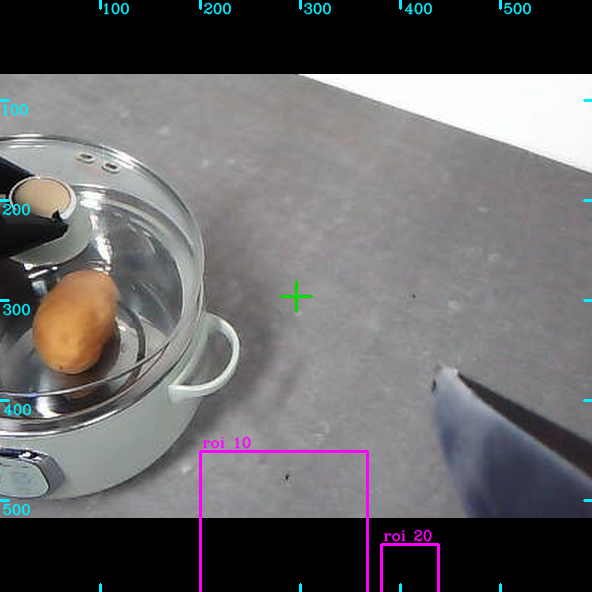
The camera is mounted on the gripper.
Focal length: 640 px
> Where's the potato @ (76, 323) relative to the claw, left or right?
left
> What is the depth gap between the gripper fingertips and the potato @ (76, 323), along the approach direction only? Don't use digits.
thirty-five centimetres
